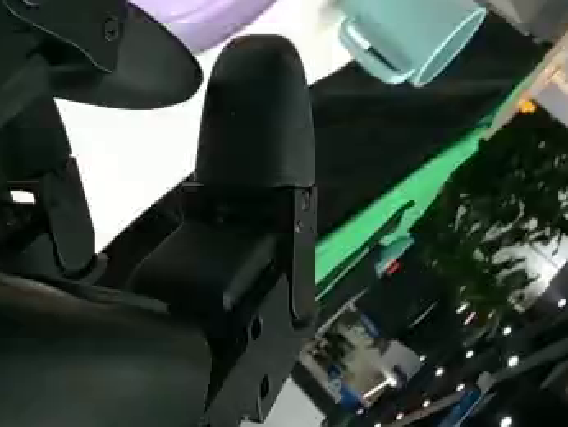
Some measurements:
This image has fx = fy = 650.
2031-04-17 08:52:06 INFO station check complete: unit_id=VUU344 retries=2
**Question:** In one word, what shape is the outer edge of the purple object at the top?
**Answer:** Curved

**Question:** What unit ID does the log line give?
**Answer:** The unit ID in the log line is VUU344.

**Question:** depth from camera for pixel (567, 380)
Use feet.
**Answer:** Approx. 15.6 ft.

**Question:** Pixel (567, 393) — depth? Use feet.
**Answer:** Approx. 15.6 ft.

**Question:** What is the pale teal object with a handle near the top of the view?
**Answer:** A mug

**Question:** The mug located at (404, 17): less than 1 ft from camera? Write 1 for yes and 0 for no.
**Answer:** 0

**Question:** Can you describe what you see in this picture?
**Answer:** Black gripper fingers are in front of a white and black surface holding a teal mug and a purple item, with a green strip, dark foliage and small bright lights off to the right.

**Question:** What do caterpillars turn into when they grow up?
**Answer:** Caterpillars turn into butterflies or moths.

